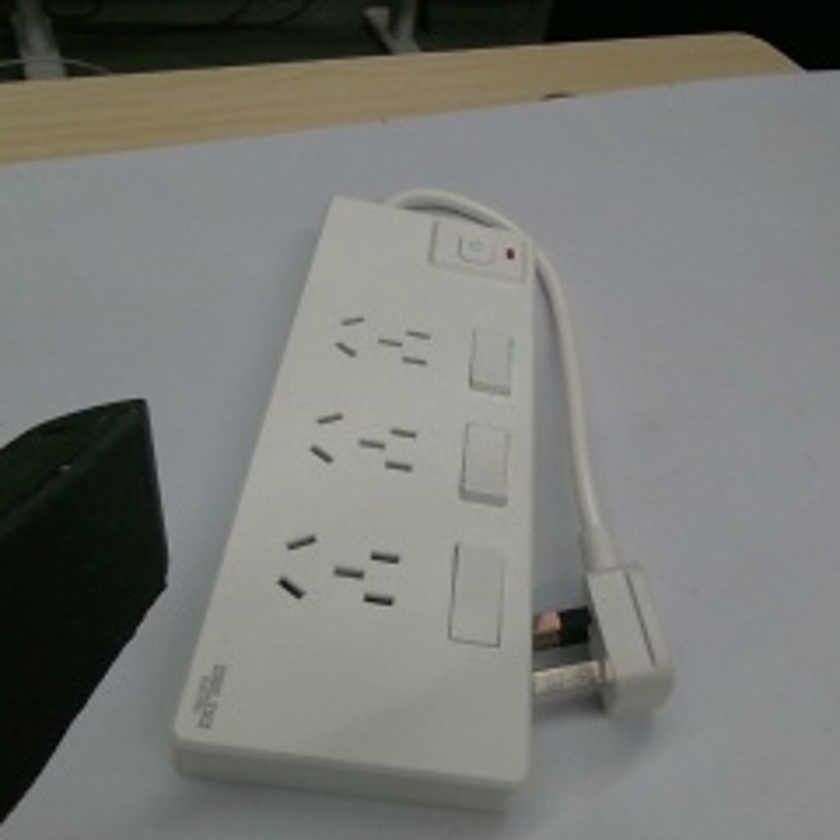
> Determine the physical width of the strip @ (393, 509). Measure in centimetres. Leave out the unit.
11.5
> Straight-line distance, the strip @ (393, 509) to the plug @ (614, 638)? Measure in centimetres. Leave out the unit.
7.1
